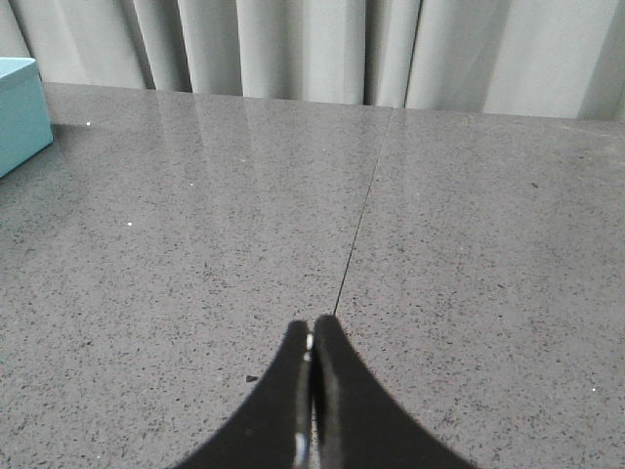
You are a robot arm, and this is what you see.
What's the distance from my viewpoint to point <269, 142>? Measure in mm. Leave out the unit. 612
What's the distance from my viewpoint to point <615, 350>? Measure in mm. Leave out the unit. 331
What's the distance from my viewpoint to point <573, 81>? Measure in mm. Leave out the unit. 631
